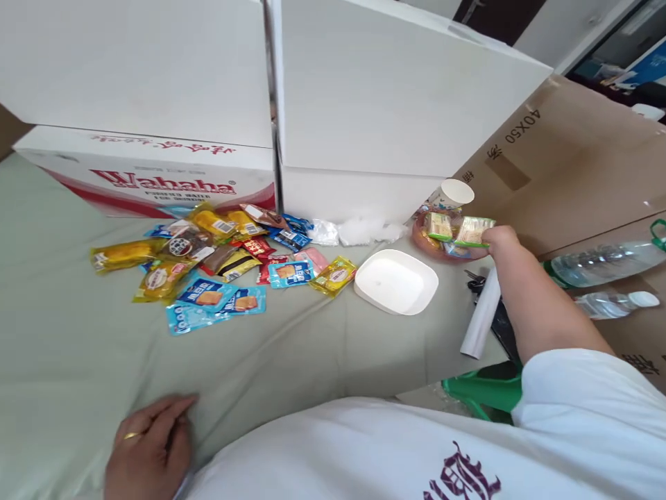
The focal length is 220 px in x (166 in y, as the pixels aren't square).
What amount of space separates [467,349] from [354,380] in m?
0.241

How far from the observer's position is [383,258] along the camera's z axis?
52.0cm

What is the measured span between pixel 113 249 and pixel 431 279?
61.8 centimetres

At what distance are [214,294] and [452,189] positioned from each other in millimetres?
684

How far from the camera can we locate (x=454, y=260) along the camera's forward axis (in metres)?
0.585

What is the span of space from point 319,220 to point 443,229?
1.068 feet

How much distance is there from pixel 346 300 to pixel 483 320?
307 mm

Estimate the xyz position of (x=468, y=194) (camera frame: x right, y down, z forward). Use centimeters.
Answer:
(40.0, -21.6, 60.8)

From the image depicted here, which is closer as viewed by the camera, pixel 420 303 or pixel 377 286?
pixel 420 303

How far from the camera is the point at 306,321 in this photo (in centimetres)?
42.5

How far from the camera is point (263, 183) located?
17.29 inches

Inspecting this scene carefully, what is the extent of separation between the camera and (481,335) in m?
0.429

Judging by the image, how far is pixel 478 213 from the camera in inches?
25.46

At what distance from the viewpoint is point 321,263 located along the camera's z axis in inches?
20.01

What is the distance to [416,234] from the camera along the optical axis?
0.577 meters

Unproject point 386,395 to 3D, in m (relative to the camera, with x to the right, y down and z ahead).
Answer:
(0.096, 0.337, 0.376)

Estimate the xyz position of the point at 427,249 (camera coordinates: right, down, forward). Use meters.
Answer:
(0.260, -0.003, 0.574)

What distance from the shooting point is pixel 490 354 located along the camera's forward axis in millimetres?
436

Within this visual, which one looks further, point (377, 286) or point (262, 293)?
point (377, 286)

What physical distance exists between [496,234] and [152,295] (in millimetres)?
671
